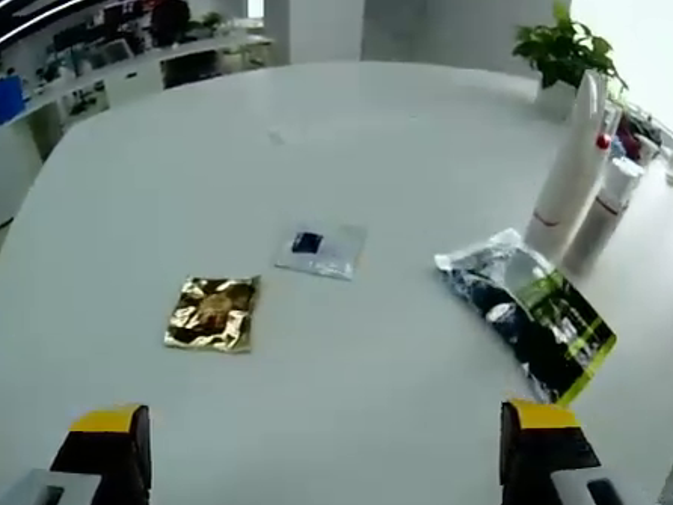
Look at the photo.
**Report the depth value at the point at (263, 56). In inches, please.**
94.7 inches.

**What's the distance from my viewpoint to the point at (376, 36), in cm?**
274.6 centimetres.

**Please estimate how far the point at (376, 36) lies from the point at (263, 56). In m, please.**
1.216 metres.

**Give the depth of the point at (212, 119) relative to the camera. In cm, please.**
50.4 centimetres.

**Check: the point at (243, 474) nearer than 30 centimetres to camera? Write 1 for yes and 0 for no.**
1

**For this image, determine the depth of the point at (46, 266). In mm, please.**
235 millimetres.

